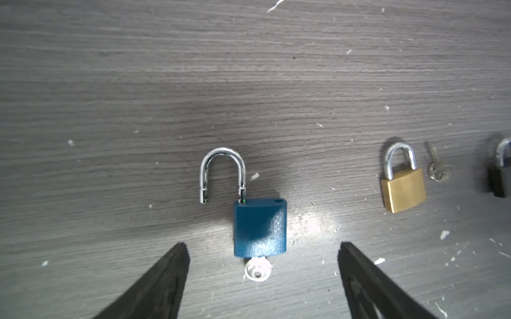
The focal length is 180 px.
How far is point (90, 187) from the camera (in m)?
0.112
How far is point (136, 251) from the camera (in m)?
0.120
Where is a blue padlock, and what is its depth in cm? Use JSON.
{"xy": [259, 214], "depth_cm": 12.1}
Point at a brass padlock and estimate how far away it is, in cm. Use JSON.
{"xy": [403, 187], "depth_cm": 14.6}
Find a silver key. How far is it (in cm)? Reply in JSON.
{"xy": [439, 170], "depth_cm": 16.0}
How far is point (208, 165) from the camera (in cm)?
12.2
